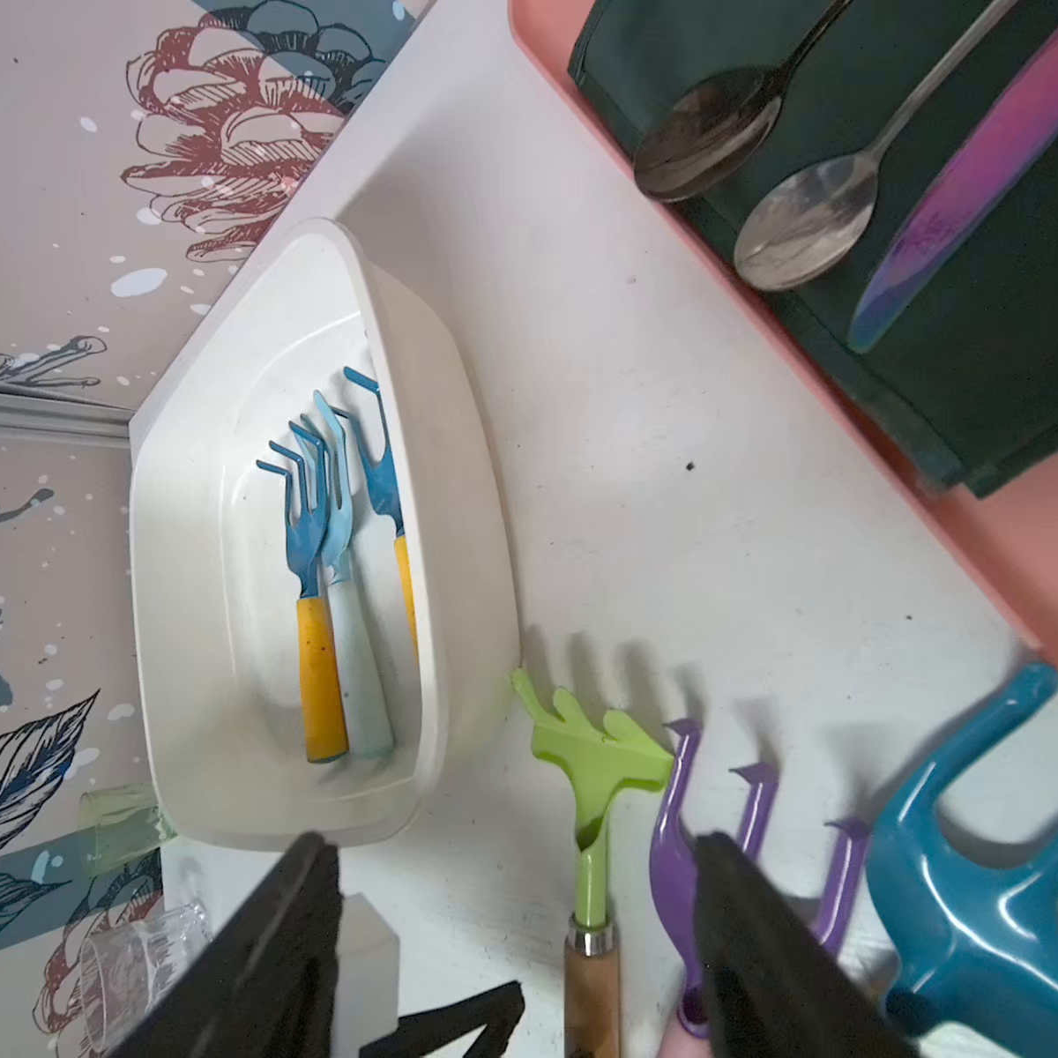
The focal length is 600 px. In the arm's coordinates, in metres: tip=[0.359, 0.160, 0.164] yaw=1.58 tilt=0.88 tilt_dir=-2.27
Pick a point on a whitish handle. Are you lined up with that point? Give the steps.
Whitish handle: at (360, 677)
Where the gripper would land if lowered vertically: (812, 701)
Error right in the picture ≈ -0.270 m
Error up in the picture ≈ -0.026 m (measured in the arm's xy plane; from this camera angle, the point appears above the landing spot)
Picture right, in the arm's axes = (cos(yaw), sin(yaw)) = (cos(1.58), sin(1.58)) = (-0.009, 1.000)
Picture up, in the arm's axes = (-sin(yaw), cos(yaw)) = (-1.000, -0.009)
Move = error right · picture right + error up · picture up = -0.270 · (-0.009, 1.000) + (-0.026) · (-1.000, -0.009) = (0.028, -0.270) m
Target = tip + move = (0.359, 0.160) + (0.028, -0.270) = (0.387, -0.110) m
Length of the move = √(0.028² + (-0.270)²) = 0.271 m
Lined up (within 0.02 m)? 0.271 ≥ 0.02, so no
